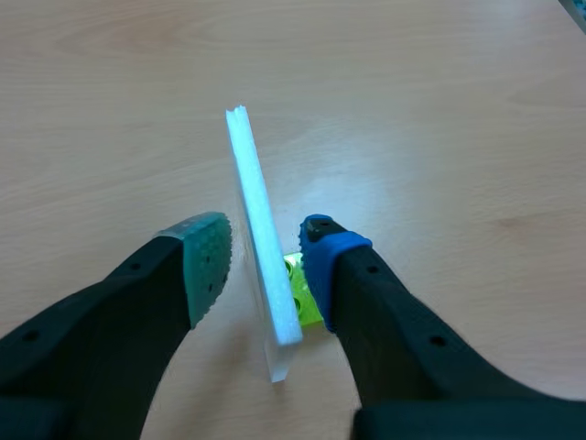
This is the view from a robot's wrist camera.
[INFO] closest between the spot at pixel (337, 202) and the leaf card seen at (250, 165): the leaf card seen at (250, 165)
[INFO] camera depth of the spot at pixel (133, 82): 23 centimetres
[INFO] camera depth of the spot at pixel (472, 324): 17 centimetres
[INFO] dist the leaf card seen at (250, 165) to the spot at pixel (472, 324): 14 centimetres
[INFO] the spot at pixel (75, 93) range from camera: 22 centimetres
[INFO] straight-line distance the spot at pixel (133, 82) to the spot at pixel (370, 99): 15 centimetres
[INFO] the spot at pixel (400, 311)-to-spot at pixel (4, 181) depth gap: 12 centimetres
